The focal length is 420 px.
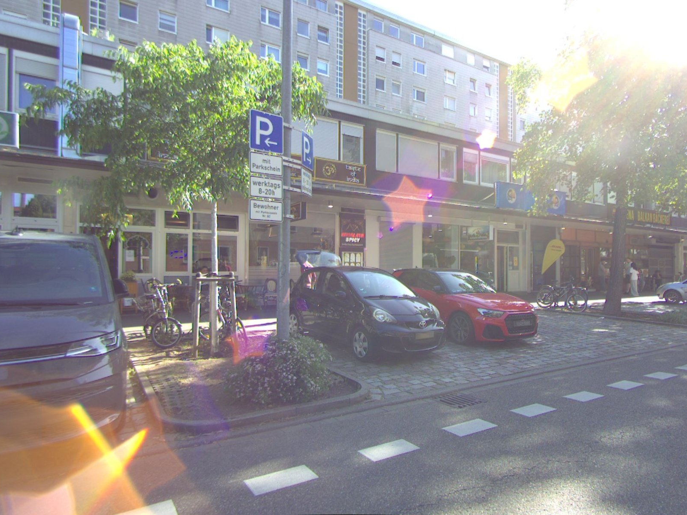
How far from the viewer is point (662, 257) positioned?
97.3 feet

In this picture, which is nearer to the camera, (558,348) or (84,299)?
(84,299)

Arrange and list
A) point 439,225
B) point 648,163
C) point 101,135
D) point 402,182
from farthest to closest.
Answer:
point 439,225, point 402,182, point 648,163, point 101,135

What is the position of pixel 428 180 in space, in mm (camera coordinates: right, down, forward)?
(3605, -3109, 17803)

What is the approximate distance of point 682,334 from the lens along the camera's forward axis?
369 inches

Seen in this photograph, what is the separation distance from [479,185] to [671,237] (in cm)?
1960

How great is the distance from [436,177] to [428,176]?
41cm

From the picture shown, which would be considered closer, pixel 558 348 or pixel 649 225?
pixel 558 348

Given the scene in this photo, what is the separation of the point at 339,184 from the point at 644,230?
22.0m

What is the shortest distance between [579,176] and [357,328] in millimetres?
10959

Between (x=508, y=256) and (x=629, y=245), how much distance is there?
10203mm

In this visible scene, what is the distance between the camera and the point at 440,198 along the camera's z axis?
59.8 feet

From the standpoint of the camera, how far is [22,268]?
6475mm

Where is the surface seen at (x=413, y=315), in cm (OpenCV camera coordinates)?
(113, 89, 676)

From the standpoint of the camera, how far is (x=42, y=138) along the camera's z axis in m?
11.1

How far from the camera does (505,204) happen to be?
1710 centimetres

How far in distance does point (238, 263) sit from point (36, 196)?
5.53 metres

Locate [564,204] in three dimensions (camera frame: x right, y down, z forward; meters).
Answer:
(12.16, -2.78, 23.02)

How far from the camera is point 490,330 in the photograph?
788 cm

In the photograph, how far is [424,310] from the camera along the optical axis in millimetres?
6691

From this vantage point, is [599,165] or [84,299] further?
[599,165]

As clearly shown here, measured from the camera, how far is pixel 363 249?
16.1 m

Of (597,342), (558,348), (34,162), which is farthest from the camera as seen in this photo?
(34,162)
